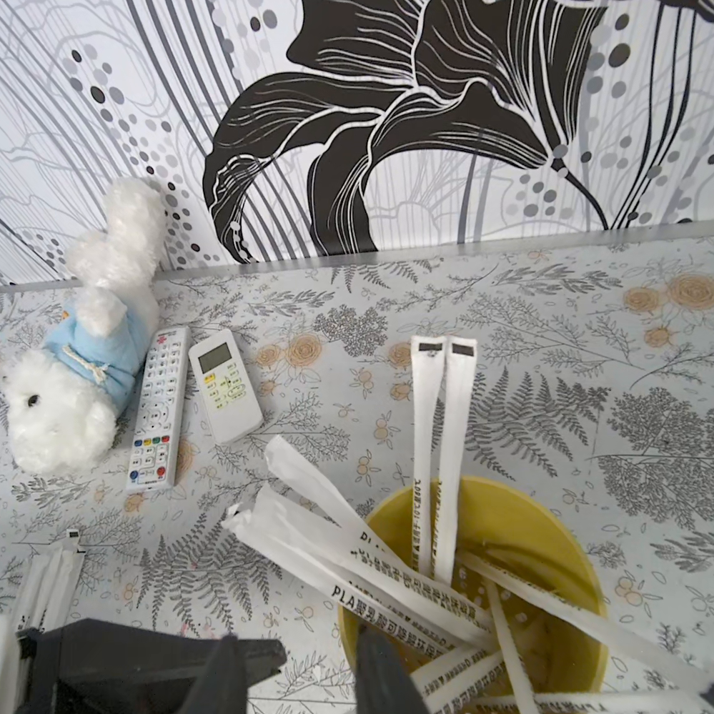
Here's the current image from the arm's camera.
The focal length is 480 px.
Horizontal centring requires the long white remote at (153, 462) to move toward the right.
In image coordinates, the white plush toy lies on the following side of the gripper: left.
